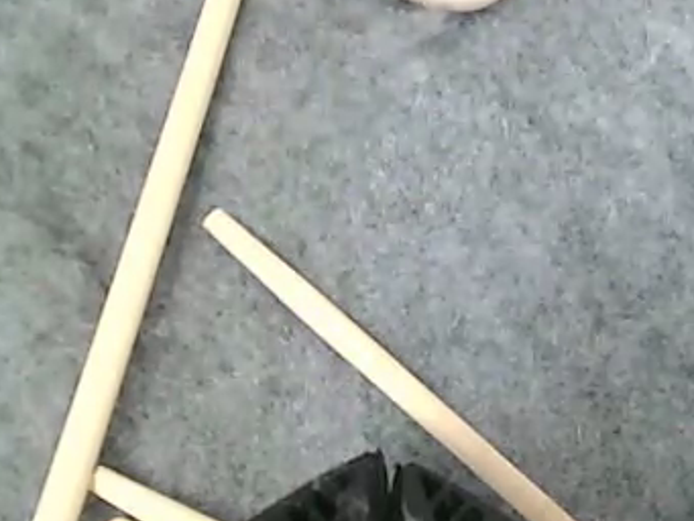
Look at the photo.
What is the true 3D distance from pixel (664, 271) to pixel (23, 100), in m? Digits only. 0.120
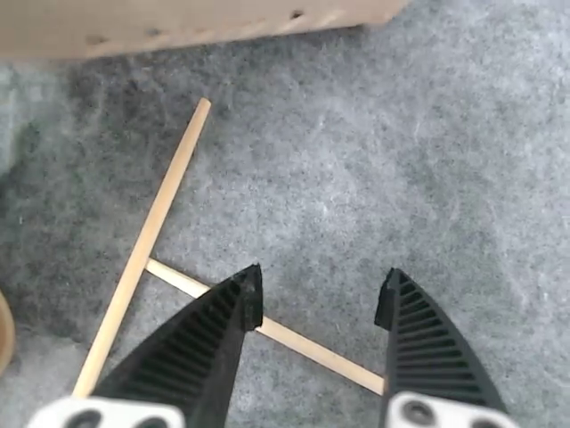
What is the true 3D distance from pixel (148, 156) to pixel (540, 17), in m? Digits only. 0.182
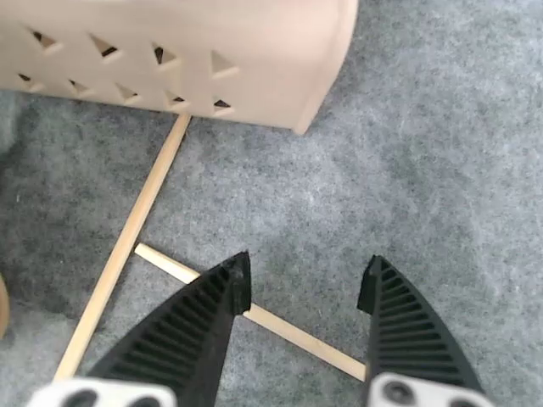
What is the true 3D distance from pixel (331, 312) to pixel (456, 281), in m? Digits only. 0.054
